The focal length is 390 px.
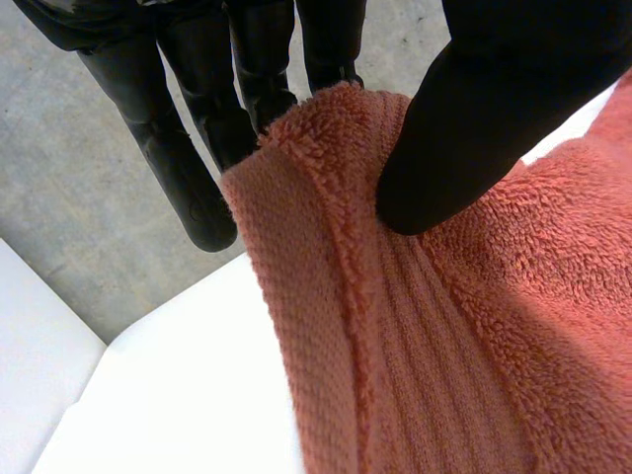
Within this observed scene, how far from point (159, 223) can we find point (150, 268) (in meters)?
0.076

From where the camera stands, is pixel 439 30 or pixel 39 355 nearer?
pixel 39 355

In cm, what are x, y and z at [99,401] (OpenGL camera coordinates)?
(-25.5, -18.9, -45.0)

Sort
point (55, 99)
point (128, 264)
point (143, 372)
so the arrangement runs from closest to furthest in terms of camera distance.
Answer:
point (143, 372) → point (55, 99) → point (128, 264)

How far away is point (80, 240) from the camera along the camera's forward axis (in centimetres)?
58.7

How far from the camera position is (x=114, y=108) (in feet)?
1.788

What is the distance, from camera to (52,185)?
0.557 meters

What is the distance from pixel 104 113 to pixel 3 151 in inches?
5.70

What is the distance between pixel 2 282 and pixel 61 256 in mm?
96

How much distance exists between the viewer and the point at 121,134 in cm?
55.7

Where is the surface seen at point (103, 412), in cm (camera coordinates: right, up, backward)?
(-23.3, -18.8, -41.9)

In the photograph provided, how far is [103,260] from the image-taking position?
0.602 m

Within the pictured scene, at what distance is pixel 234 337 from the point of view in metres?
0.412

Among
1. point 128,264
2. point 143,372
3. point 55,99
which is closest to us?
point 143,372

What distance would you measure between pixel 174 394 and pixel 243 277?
0.203 m

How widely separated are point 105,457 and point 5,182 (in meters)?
0.424

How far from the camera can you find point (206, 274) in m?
0.644

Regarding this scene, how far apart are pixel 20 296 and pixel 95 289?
0.356 ft

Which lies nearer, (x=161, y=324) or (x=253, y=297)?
(x=253, y=297)

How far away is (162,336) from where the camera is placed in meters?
0.521

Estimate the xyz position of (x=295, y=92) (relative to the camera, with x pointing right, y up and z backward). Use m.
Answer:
(-0.033, 0.227, -0.593)

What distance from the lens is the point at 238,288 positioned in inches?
20.52

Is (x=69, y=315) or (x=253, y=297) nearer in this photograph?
(x=253, y=297)
